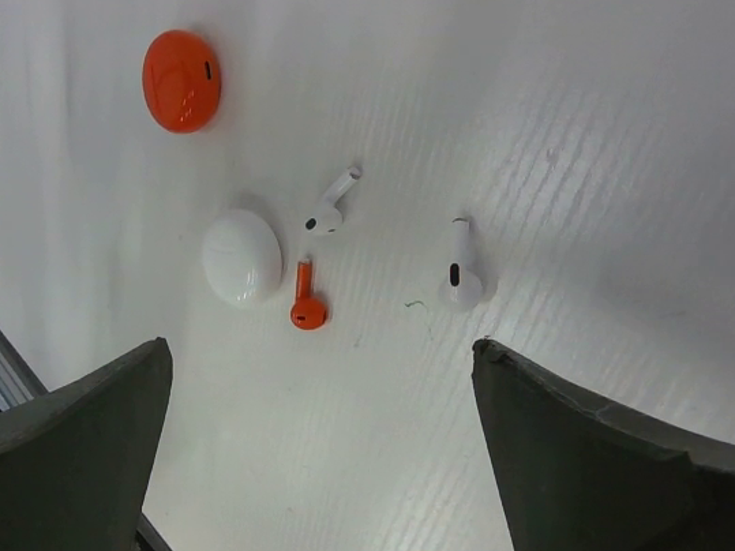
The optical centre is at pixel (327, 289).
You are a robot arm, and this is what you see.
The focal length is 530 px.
Q1. Please report the offset of the orange disc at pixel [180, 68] from the fingertips as a signed x, y, z triple in millimetres along the camera axes x right, y down, z forward.
A1. (-68, -122, 103)

